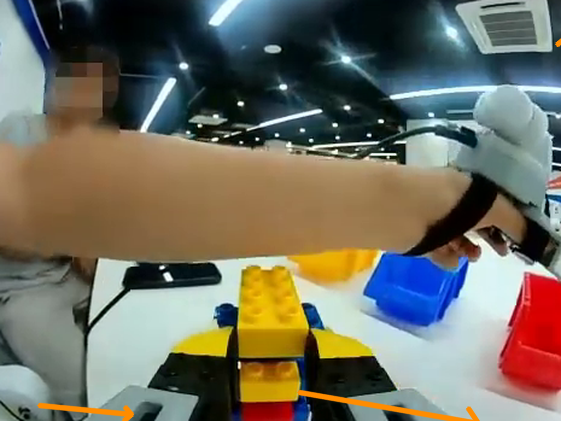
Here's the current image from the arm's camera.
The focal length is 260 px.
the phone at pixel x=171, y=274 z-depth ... 0.39 meters.
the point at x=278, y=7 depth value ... 2.07 meters.
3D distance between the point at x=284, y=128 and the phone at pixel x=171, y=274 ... 5.05 meters.
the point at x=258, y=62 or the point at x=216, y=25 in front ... The point at x=216, y=25.
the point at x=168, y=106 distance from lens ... 4.65 meters.
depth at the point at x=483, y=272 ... 0.44 meters.
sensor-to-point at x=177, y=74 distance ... 3.55 meters.
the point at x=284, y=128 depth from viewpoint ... 5.10 meters.
